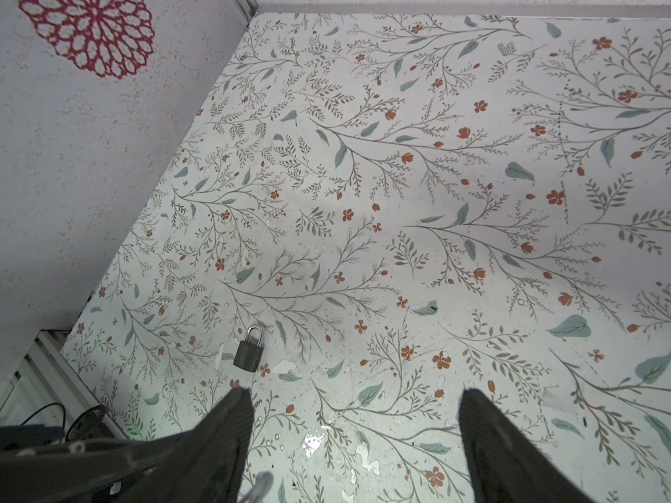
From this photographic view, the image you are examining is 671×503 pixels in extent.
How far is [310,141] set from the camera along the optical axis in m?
0.43

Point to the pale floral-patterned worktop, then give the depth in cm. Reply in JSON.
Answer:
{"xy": [313, 442], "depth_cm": 31.2}

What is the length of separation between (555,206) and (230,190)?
0.45 metres

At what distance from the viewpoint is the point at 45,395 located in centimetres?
49.5

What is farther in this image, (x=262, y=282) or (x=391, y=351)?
(x=262, y=282)

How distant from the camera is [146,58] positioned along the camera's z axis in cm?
54.2

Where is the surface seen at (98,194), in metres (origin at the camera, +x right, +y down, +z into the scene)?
(-0.436, -0.100, 0.554)

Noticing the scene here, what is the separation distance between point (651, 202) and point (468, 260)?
0.17m

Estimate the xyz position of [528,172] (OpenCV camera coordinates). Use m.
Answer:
(0.218, -0.084, 0.298)

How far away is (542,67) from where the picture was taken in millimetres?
324

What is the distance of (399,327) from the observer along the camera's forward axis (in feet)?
1.01

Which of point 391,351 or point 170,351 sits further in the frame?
point 170,351

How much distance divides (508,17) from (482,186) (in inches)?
9.56

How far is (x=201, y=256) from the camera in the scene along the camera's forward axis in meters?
0.46

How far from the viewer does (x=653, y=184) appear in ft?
0.82

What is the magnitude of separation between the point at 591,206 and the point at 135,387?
2.006 ft

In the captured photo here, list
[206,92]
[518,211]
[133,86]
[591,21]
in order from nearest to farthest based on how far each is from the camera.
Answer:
[518,211], [591,21], [133,86], [206,92]

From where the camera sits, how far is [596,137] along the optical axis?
280 millimetres
